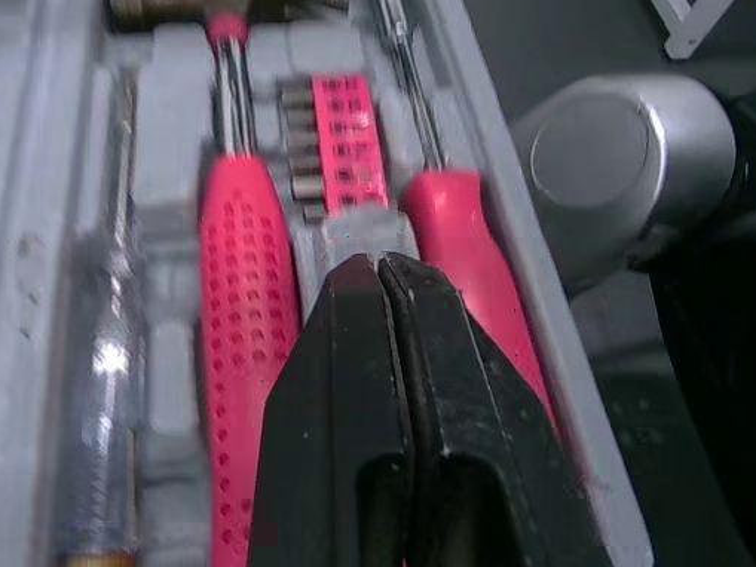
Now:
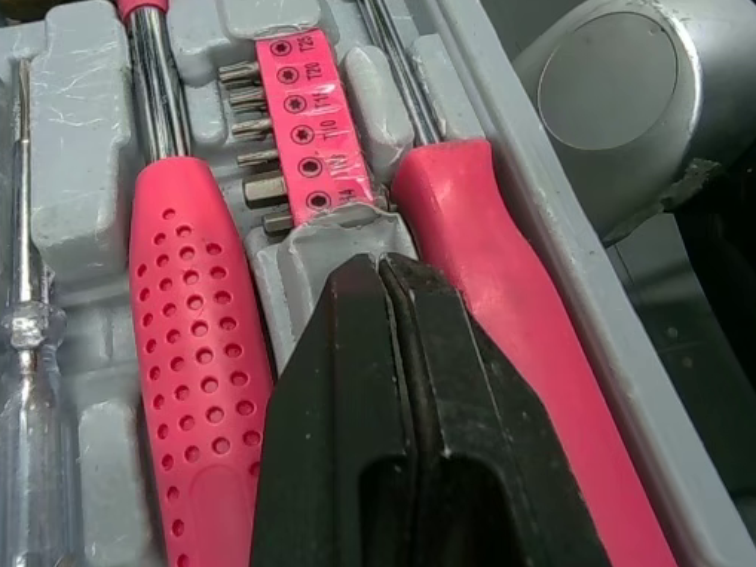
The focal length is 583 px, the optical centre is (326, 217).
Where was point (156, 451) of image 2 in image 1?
[211, 356]
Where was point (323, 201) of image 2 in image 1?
[350, 200]
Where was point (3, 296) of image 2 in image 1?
[106, 236]
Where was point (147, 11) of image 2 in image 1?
[231, 41]
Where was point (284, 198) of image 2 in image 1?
[321, 195]
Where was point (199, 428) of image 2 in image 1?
[245, 343]
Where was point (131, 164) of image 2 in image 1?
[208, 154]
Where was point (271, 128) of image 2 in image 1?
[317, 143]
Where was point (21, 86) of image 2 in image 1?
[131, 85]
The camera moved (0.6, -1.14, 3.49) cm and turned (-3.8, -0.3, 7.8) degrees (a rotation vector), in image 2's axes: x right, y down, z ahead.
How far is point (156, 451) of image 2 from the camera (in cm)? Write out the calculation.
Same point in image 1: (211, 356)
Lens distortion: small
Corrected for the turn = (211, 356) rotated by (3.8, 0.3, -7.8) degrees = (233, 330)
Disparity in y = 330 - 451 = -121 px
Pixels from centre = 330 - 217 = 113 px
Depth = (focal length × move down - pixels from centre × move ahead) / disparity = (583 × (-1.14) - 113 × 3.49) / (-121) = (-664.62 - 394.37) / (-121) = -1058.99 / (-121) = 8.8 cm
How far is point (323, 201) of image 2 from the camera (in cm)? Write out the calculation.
Same point in image 1: (350, 200)
Lens distortion: small
Corrected for the turn = (350, 200) rotated by (3.8, 0.3, -7.8) degrees = (348, 158)
Disparity in y = 158 - 201 = -43 px
Pixels from centre = 158 - 217 = -59 px
Depth = (focal length × move down - pixels from centre × move ahead) / disparity = (583 × (-1.14) - (-59) × 3.49) / (-43) = (-664.62 - (-205.91)) / (-43) = -458.71 / (-43) = 10.7 cm
